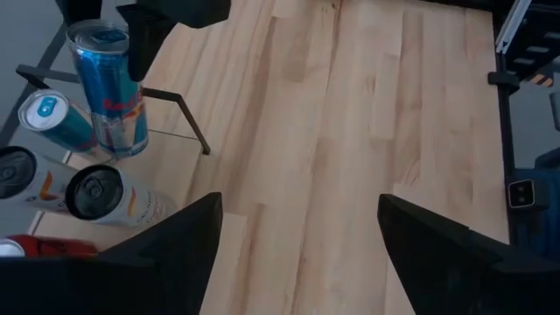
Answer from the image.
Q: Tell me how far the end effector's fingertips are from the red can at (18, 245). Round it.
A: About 33 cm from the red can at (18, 245).
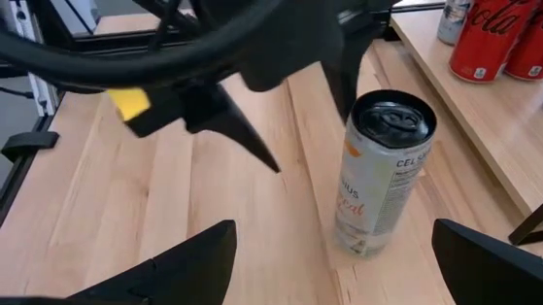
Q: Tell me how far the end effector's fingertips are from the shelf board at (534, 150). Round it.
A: About 32 cm from the shelf board at (534, 150).
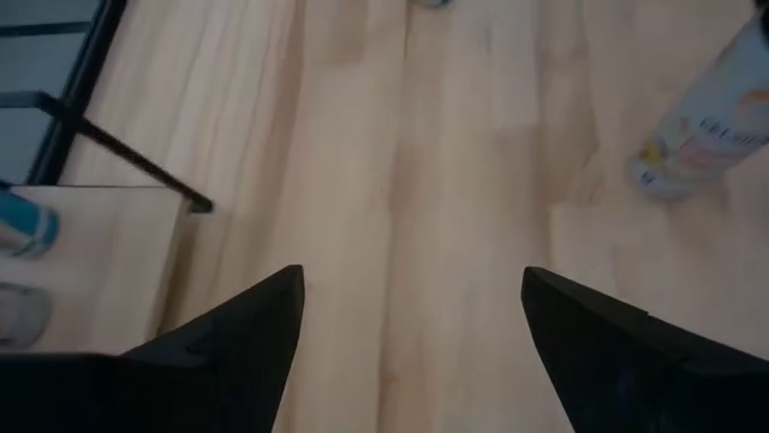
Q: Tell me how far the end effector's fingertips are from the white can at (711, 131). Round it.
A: About 24 cm from the white can at (711, 131).
